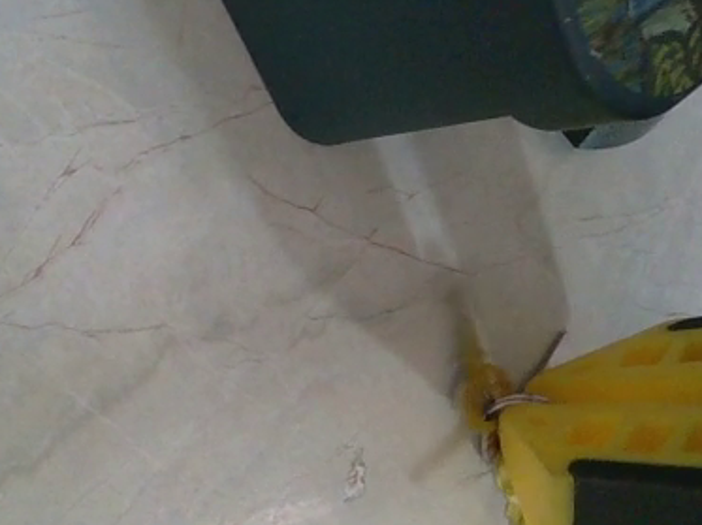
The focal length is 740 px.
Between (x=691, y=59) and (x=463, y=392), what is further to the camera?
(x=463, y=392)

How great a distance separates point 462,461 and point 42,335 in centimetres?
10.3

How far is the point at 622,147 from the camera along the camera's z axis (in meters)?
0.20

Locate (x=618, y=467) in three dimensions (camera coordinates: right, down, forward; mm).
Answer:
(47, 37, 134)

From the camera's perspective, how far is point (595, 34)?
0.281 feet

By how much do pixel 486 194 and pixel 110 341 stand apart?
9.3cm

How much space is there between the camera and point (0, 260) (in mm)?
122

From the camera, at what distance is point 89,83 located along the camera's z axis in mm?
128

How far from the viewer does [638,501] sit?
12.9cm

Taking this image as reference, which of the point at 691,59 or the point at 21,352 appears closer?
the point at 691,59

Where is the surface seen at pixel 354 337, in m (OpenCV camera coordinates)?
(0.001, 0.016, 0.160)

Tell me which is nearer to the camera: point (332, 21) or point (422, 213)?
point (332, 21)

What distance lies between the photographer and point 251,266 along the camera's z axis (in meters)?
0.15

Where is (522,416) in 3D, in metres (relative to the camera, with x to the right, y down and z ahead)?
(0.038, 0.035, 0.168)

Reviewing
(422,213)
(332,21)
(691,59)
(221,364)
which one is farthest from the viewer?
(422,213)

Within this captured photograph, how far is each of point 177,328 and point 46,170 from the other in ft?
0.12

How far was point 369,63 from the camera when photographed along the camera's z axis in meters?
0.12

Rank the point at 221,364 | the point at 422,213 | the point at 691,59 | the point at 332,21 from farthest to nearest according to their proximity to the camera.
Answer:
1. the point at 422,213
2. the point at 221,364
3. the point at 332,21
4. the point at 691,59

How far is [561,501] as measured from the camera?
14.1 centimetres

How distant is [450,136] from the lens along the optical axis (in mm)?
171

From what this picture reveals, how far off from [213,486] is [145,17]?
0.09 meters

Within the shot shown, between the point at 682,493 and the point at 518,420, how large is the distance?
47 millimetres

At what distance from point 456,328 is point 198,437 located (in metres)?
0.07
